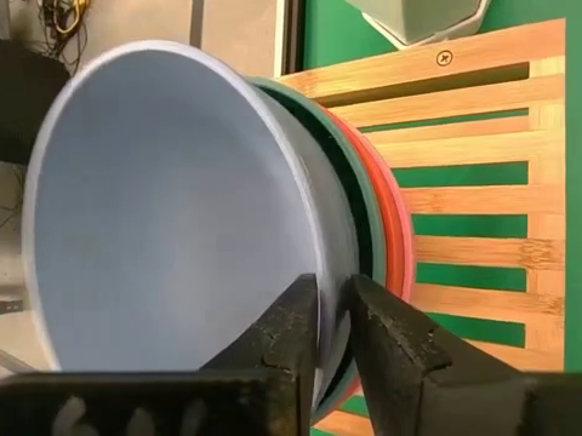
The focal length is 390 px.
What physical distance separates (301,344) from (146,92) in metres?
0.113

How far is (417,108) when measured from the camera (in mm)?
224

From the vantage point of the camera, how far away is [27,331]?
6.712 ft

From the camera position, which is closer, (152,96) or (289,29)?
(152,96)

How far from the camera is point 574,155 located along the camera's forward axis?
0.322 meters

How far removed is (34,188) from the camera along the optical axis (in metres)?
0.149

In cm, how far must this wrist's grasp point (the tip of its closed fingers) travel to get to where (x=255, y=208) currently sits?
6.7

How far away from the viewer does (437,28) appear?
1.171ft

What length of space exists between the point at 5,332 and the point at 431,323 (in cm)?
270.1

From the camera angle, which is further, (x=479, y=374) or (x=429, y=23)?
(x=429, y=23)

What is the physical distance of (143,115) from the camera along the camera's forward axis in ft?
0.493

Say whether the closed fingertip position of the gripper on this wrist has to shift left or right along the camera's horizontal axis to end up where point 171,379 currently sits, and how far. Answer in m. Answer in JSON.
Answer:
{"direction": "left", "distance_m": 0.023}

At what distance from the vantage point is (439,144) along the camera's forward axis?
0.217 metres

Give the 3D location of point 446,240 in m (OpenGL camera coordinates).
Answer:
(0.086, -0.012, -0.214)

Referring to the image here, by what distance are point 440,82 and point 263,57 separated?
1.554m

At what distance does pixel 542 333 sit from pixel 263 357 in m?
0.180

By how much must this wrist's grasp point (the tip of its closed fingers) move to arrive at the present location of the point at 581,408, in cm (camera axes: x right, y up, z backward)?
(1.5, 0.3, 7.4)

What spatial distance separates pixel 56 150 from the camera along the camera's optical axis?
0.481 feet

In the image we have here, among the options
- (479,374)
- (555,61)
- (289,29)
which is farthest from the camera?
(289,29)

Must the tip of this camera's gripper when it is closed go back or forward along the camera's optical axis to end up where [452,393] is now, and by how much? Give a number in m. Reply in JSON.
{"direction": "back", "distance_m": 0.060}

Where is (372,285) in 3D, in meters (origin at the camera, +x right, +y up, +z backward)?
(0.020, -0.017, -0.097)

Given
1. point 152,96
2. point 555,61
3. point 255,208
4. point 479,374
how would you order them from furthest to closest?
point 555,61, point 255,208, point 152,96, point 479,374

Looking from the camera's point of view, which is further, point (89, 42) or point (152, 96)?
point (89, 42)

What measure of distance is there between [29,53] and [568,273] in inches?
108.27

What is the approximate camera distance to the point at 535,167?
0.628ft

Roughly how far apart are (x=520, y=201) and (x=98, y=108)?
0.637 feet

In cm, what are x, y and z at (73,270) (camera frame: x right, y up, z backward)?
(-8.9, -2.2, -16.2)
